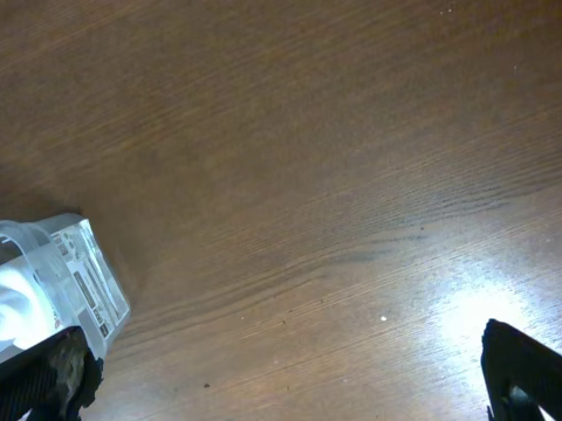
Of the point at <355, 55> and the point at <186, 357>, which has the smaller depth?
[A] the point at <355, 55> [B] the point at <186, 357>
[A]
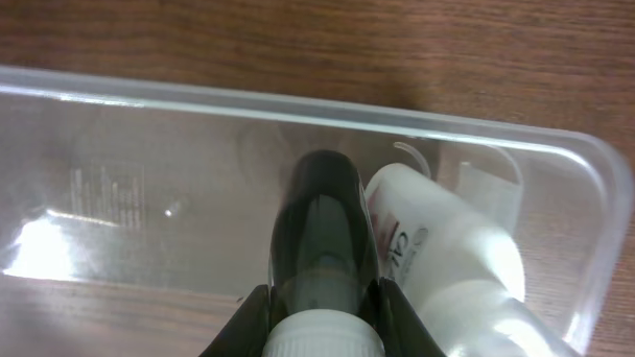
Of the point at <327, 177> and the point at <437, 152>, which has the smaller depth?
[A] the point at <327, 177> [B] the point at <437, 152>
[A]
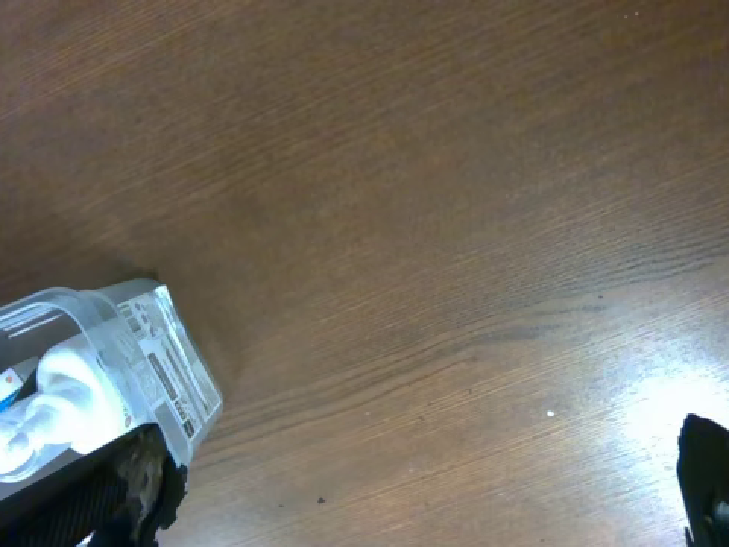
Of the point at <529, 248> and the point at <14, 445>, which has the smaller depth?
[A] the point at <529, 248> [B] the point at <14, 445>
[B]
